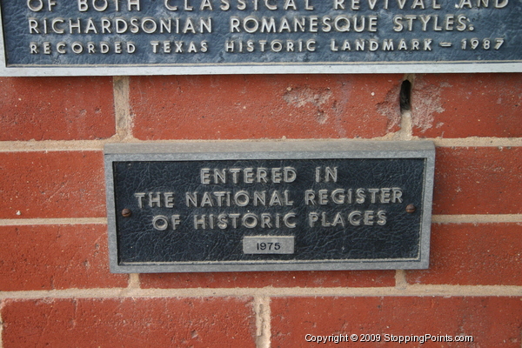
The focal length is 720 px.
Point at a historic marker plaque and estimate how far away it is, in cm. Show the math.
Position in the image: (270, 204)
Edge pixels: (108, 207), (429, 204)
Apparent span = sqrt((429 - 108)**2 + (207 - 204)**2) = 321 px
Physical span ~ 24.8 cm
Distance from the camera = focal length * physical span / apparent span = 720 * 24.8 / 321 = 55.6 cm
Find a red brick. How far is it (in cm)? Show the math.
Position in the image: (264, 106)
Edge pixels: (133, 109), (397, 106)
Apparent span = sqrt((397 - 133)**2 + (109 - 106)**2) = 264 px
Physical span ~ 20.2 cm
Distance from the camera = focal length * physical span / apparent span = 720 * 20.2 / 264 = 55.1 cm
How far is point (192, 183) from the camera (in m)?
0.55
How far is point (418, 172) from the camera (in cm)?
55.2
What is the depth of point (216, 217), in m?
0.56
